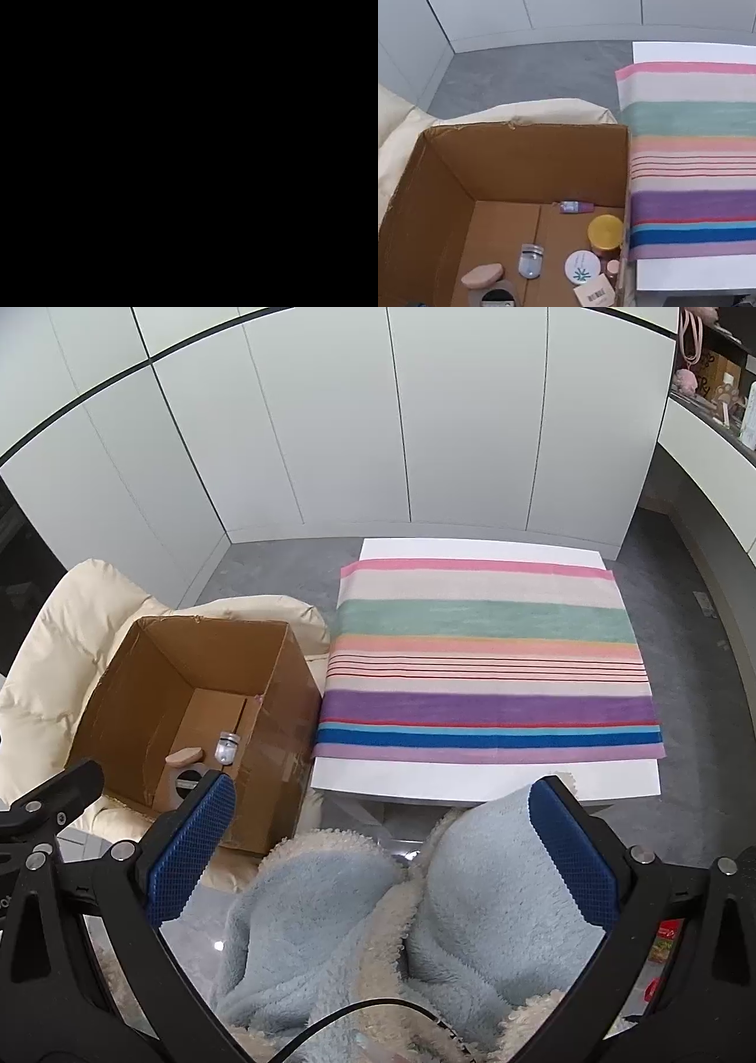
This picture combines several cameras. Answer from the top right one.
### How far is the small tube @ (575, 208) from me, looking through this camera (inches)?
Roughly 23.1 inches from the viewpoint.

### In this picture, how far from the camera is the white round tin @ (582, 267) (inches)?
Estimated at 19.3 inches.

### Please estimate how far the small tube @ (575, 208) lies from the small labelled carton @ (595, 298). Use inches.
Close to 6.5 inches.

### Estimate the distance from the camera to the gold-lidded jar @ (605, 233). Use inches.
It's roughly 19.8 inches from the lens.

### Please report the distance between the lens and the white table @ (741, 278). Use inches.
The depth is 17.6 inches.

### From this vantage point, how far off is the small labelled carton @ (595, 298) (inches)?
Around 18.7 inches.

